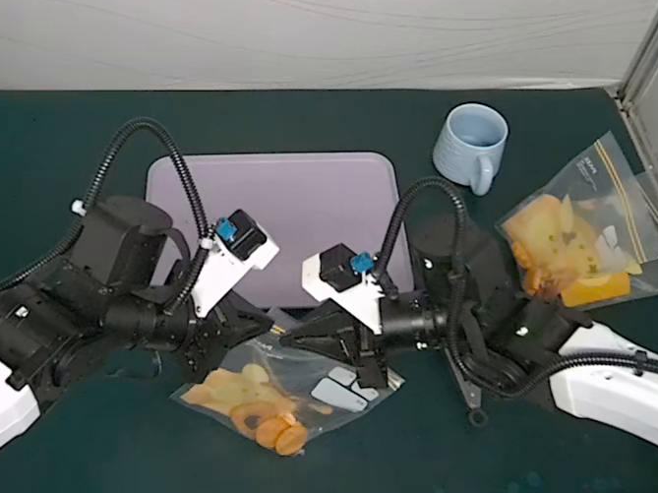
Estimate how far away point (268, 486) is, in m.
0.839
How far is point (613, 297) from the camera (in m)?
0.956
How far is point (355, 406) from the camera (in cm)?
79.0
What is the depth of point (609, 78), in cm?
126.5
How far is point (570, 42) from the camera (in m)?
1.183
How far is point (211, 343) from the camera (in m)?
0.612
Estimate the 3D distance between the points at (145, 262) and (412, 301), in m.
0.260
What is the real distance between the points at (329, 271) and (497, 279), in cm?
14.4
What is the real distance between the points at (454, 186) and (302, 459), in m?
0.483
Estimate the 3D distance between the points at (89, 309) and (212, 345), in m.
0.117
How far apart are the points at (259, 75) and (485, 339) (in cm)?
73.3
